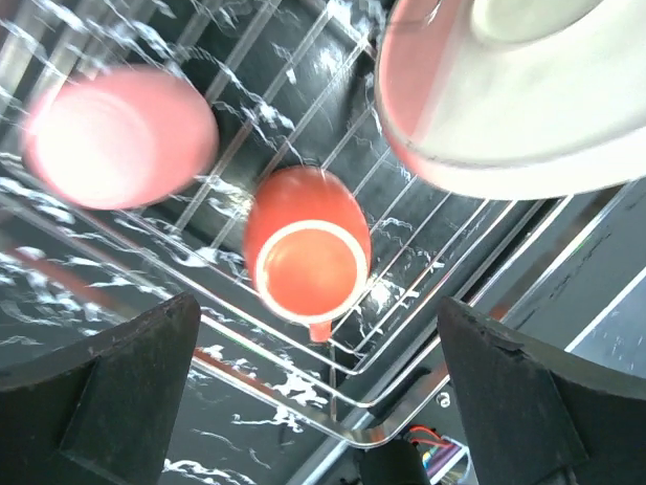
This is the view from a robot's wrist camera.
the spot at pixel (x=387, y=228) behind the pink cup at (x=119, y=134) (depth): 17.0 centimetres
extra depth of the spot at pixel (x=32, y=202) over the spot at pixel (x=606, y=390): 24.4 centimetres
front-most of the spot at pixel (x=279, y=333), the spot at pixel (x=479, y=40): The spot at pixel (x=479, y=40)
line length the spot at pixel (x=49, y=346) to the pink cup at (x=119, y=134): 26.5 centimetres
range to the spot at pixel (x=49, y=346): 34.7 centimetres
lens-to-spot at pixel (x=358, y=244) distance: 20.8 centimetres
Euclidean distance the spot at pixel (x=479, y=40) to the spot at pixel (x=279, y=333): 27.2 centimetres
